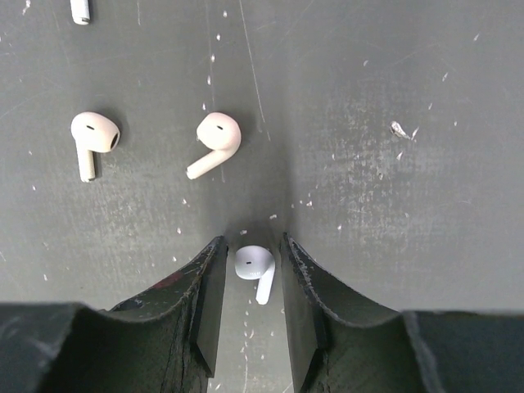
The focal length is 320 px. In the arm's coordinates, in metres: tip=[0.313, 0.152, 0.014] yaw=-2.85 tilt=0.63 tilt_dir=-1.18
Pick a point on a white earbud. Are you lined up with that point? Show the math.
White earbud: pixel (254, 259)
Spot straight below the gripper: (253, 242)
Error right in the image: about 0.001 m
Error up in the image: about -0.008 m
Image right, in the arm's axes = (cos(yaw), sin(yaw)) = (cos(-2.85), sin(-2.85)) = (-0.958, -0.287)
Image up, in the arm's axes = (-sin(yaw), cos(yaw)) = (0.287, -0.958)
Move = error right * image right + error up * image up = 0.001 * (-0.958, -0.287) + (-0.008) * (0.287, -0.958) = (-0.003, 0.007) m
Goal = tip + move = (0.313, 0.152) + (-0.003, 0.007) = (0.310, 0.159) m
Length of the move = sqrt((-0.003)^2 + 0.007^2) = 0.008 m
Lined up (within 0.02 m)? 0.008 < 0.02, so yes
